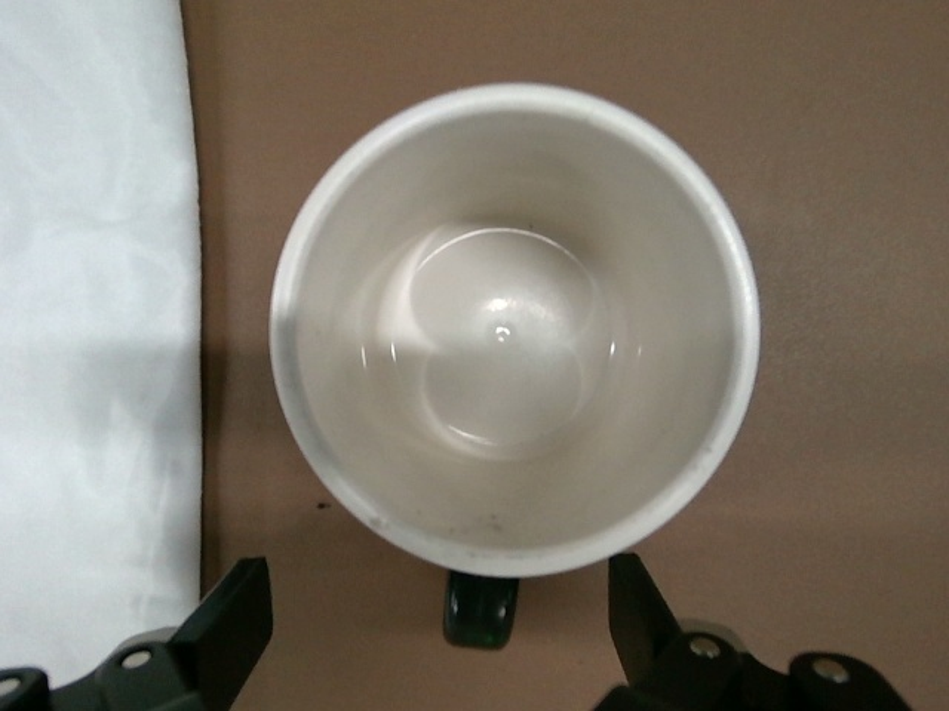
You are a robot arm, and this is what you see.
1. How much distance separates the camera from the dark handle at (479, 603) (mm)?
134
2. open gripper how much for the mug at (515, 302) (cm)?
9.3
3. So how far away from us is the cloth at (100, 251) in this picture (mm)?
193
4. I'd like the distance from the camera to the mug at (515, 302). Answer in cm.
18.7
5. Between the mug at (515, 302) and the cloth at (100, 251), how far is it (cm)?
14.2
